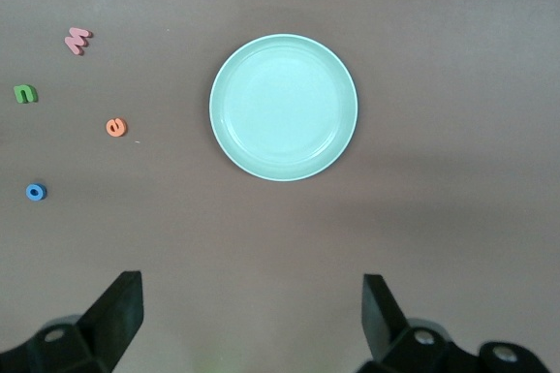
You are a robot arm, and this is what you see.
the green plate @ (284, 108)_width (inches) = 7.8
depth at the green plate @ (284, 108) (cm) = 52.3
